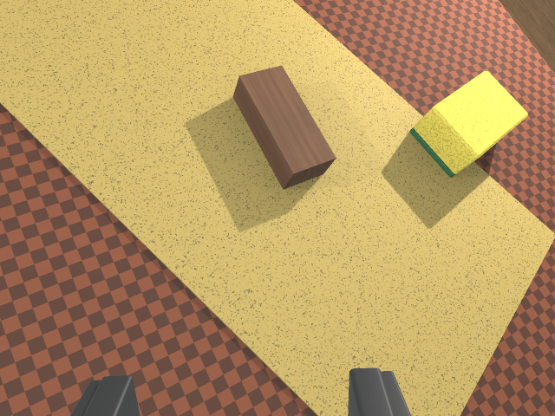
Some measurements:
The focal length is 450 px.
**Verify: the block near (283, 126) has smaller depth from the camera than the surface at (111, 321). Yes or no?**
No

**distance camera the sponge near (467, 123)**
39.8 cm

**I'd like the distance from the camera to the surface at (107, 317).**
29.6 cm

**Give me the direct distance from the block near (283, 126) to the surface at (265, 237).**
8.8 cm

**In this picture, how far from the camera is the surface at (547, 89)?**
51.8 cm

